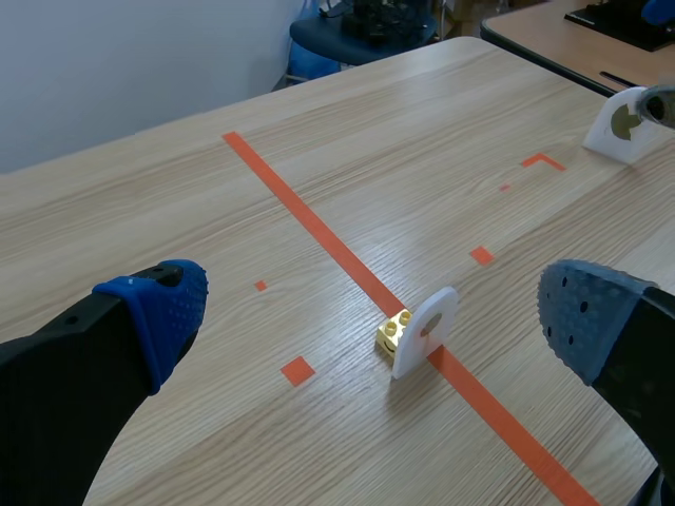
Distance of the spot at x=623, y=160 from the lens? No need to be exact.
Looking through the camera, the spot at x=623, y=160 is about 20in away.

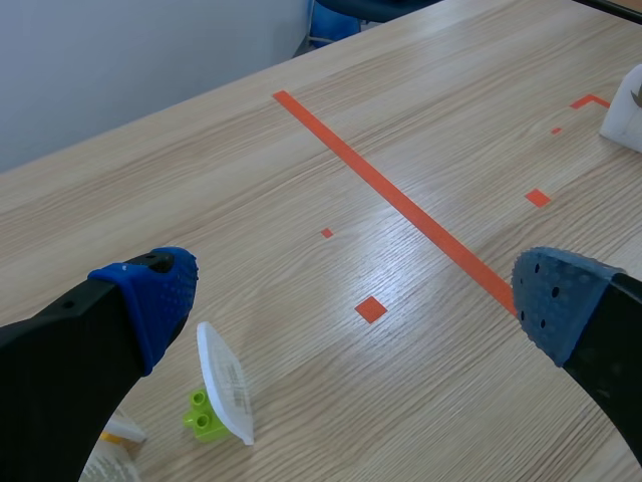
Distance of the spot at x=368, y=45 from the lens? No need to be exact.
Looking through the camera, the spot at x=368, y=45 is about 22in away.

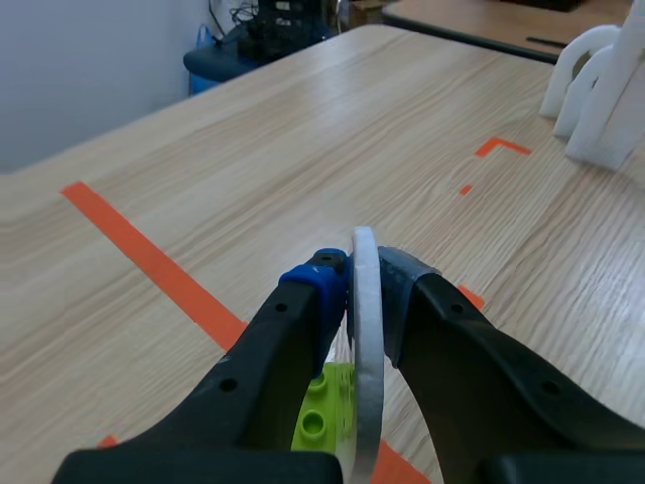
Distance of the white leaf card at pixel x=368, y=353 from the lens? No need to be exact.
Looking through the camera, the white leaf card at pixel x=368, y=353 is about 4in away.

